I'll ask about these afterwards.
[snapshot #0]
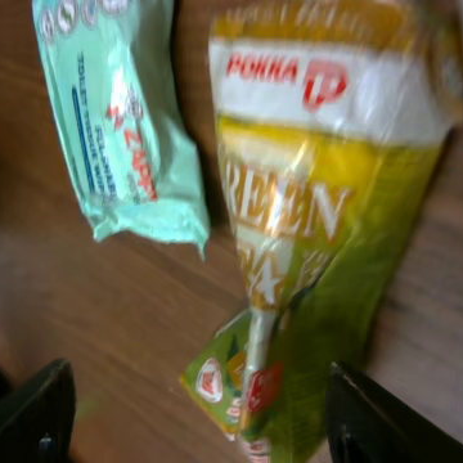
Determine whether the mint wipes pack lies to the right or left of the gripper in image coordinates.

Left

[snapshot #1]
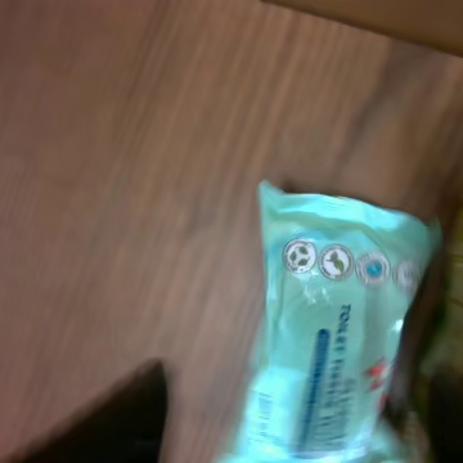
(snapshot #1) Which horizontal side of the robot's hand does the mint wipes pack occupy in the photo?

Right

